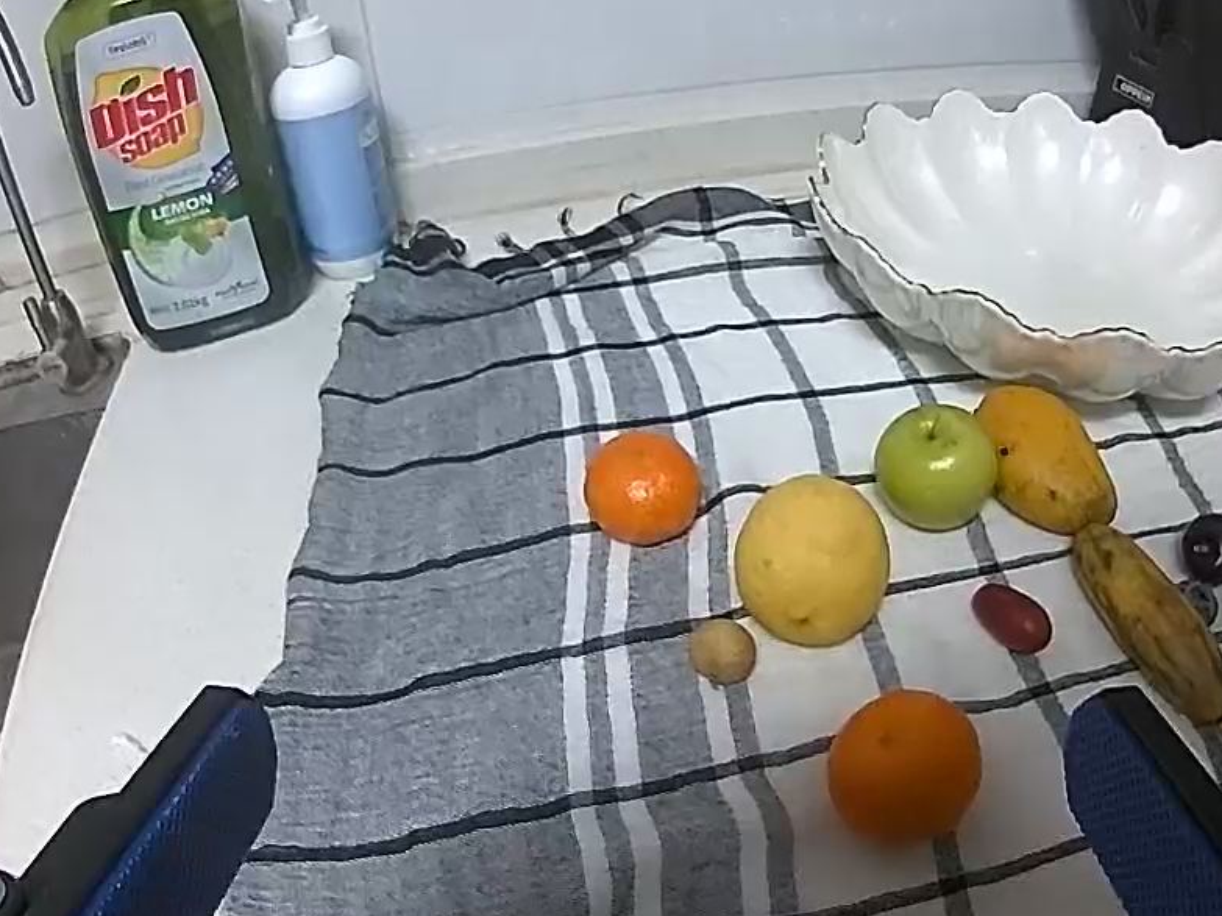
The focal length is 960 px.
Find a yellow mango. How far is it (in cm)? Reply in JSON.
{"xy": [1047, 458], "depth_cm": 36.2}
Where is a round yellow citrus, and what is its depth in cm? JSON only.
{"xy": [813, 559], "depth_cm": 30.8}
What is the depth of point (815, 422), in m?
0.43
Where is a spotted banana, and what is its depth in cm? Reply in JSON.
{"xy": [1157, 634], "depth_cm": 30.0}
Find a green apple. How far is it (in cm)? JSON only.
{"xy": [935, 465], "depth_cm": 35.5}
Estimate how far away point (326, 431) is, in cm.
43.8
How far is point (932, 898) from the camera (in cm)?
25.6
